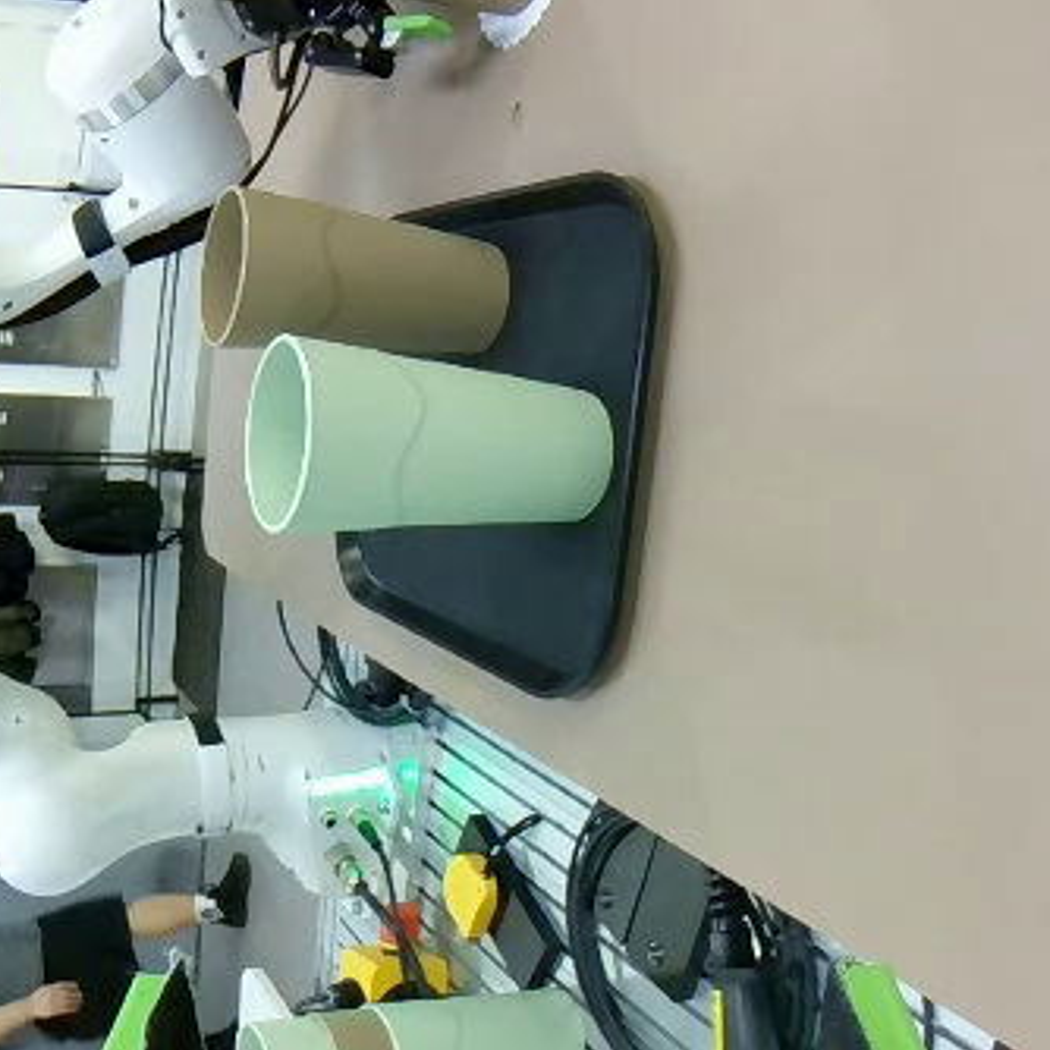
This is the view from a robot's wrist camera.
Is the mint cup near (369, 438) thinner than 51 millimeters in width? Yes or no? No
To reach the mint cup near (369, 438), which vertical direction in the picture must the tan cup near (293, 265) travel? Down
